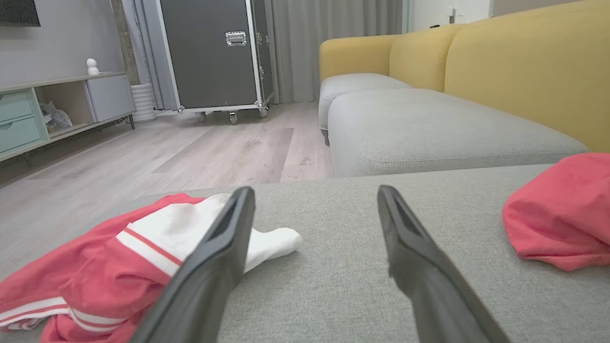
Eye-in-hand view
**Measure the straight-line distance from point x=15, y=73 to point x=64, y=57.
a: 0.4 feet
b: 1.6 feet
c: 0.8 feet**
b

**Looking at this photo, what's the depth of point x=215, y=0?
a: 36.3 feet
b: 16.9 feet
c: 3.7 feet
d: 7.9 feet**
d

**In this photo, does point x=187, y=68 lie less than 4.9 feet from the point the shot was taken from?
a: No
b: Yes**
a

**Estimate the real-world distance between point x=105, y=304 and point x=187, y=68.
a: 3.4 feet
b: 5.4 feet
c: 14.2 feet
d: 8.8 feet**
d

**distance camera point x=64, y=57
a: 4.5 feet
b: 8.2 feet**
b

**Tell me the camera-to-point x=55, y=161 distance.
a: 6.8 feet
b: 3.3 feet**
a

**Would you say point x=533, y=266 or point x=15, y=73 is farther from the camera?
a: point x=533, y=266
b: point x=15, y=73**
b

